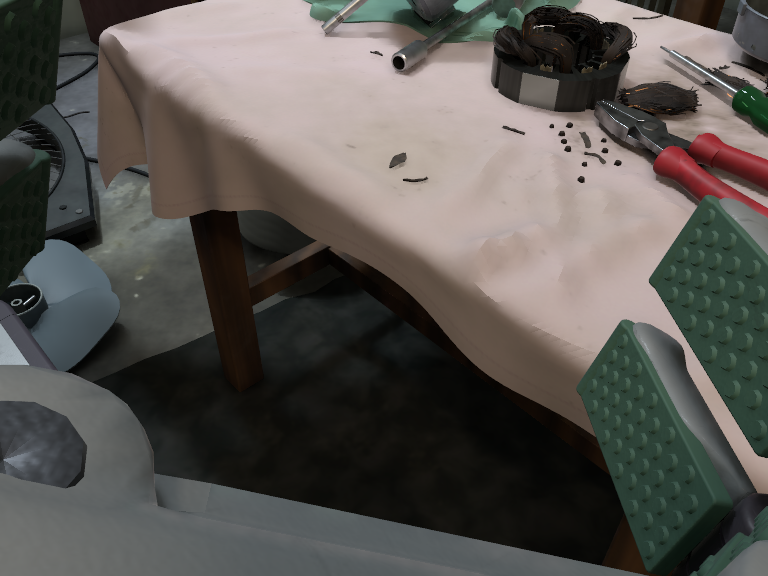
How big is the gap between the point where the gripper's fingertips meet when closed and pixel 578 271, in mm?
240

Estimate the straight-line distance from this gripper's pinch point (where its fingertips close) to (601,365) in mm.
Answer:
58

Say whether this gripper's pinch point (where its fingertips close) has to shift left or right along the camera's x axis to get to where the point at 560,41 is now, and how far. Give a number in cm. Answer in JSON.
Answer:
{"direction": "right", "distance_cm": 12.4}

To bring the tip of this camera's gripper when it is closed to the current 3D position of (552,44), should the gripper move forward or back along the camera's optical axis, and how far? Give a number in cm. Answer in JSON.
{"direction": "forward", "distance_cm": 34.4}

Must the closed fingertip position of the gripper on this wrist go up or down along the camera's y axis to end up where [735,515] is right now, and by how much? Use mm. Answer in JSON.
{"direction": "down", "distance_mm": 47}

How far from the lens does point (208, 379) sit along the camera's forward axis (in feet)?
2.905

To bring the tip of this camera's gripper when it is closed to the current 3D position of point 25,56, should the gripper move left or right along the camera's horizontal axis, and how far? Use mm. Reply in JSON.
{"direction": "left", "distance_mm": 48}

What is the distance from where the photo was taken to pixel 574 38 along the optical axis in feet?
1.724

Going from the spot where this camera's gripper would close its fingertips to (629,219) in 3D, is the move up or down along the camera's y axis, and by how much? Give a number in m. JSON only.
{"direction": "up", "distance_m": 0.025}

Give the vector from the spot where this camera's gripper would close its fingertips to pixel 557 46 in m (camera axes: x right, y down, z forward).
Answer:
(0.122, -0.152, 0.343)

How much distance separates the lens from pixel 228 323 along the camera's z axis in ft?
2.589

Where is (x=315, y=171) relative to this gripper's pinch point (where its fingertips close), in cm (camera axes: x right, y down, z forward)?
(-3.9, -5.9, 29.7)

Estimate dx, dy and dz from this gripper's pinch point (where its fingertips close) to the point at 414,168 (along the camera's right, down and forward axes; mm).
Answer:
(22, -61, 298)

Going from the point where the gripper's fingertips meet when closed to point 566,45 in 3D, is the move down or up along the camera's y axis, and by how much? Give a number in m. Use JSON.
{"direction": "up", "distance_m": 0.154}

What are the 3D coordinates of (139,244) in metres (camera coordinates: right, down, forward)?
(-0.390, -0.069, 1.101)

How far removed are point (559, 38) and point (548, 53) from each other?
0.012m

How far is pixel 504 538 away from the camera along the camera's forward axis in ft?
2.373

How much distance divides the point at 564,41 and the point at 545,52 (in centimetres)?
1.4

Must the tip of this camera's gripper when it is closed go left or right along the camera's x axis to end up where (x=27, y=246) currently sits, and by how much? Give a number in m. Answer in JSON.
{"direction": "left", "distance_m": 0.059}

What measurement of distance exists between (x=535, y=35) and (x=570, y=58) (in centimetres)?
2.9
